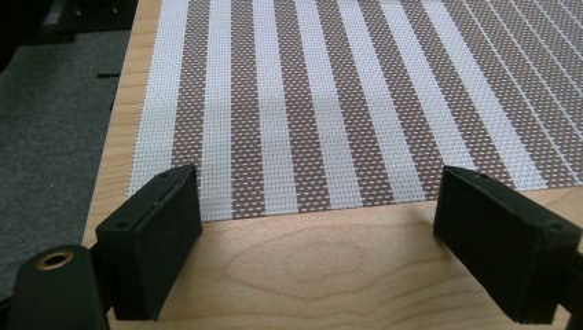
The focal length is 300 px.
depth to the spot at pixel (453,241) (centimeters): 8
Distance (the spot at pixel (110,37), the spot at pixel (453,241)) (centimeters): 136
further back: the spot at pixel (48,149) or the spot at pixel (392,246): spot at pixel (48,149)
dist the spot at pixel (354,307) to the spot at pixel (392,246) (centimeters): 2
3D distance between the spot at pixel (512,68) and the spot at pixel (48,149) (centimeters): 112
sensor-to-spot at pixel (512,68) distance (centimeters): 14
